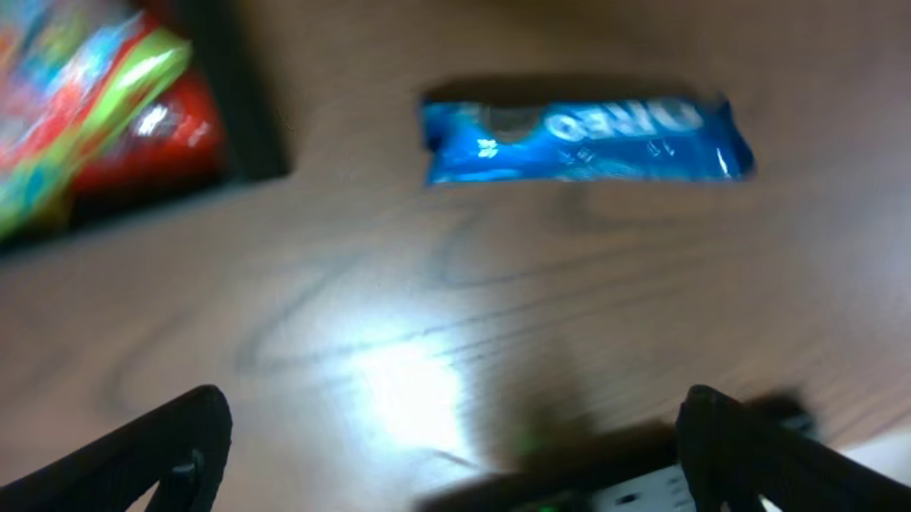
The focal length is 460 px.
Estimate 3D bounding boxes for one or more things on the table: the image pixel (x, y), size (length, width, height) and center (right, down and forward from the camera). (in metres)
- blue Oreo packet: [664, 138], [0.178, 0.045, 0.042], [0.072, -0.065, 0.265] m

